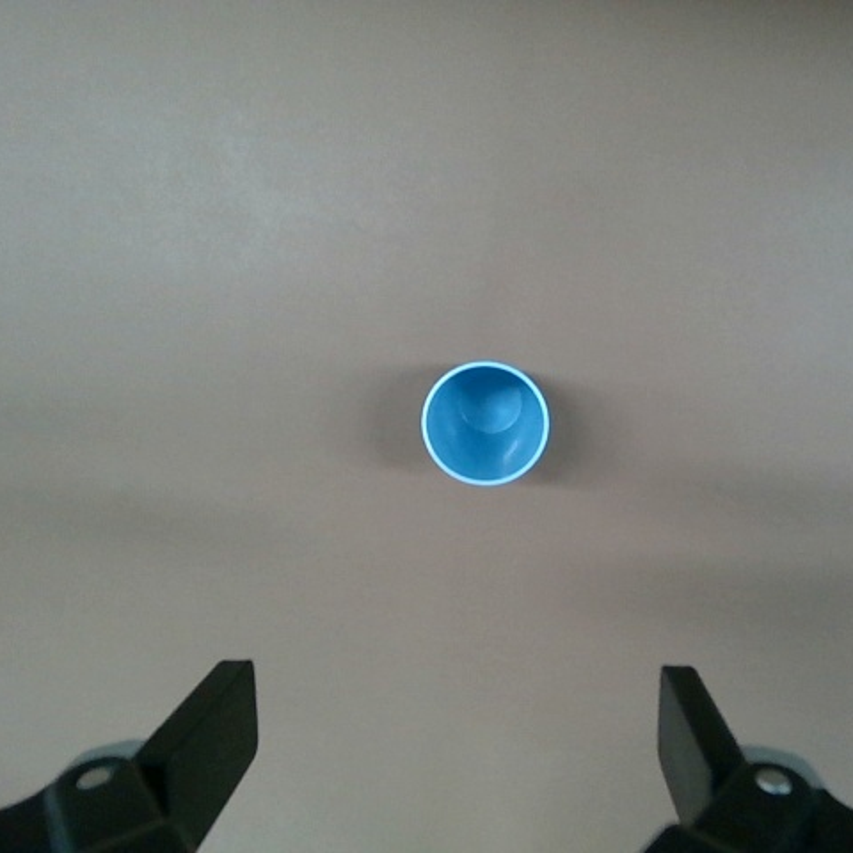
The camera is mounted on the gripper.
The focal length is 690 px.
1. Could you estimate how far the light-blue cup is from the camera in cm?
The light-blue cup sits about 53.3 cm away.
